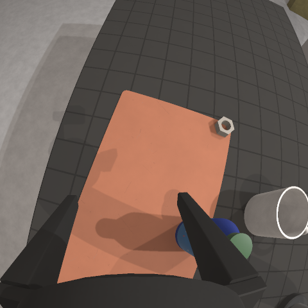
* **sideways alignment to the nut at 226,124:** 7.7 in right
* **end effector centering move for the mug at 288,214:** 11.6 in right, 4.8 in down
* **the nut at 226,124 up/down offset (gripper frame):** 0.5 in up
